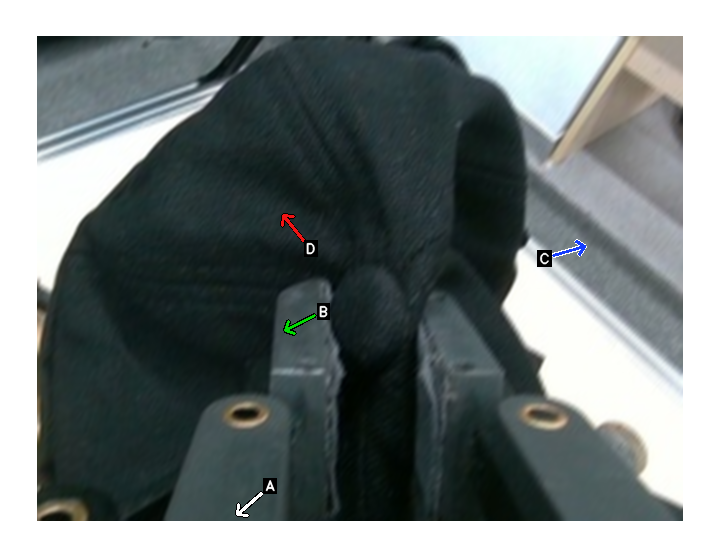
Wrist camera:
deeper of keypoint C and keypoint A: Keypoint C
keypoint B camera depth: 3.4 inches
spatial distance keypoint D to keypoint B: 1.1 inches
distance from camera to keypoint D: 4.2 inches
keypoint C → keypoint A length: 59.0 inches
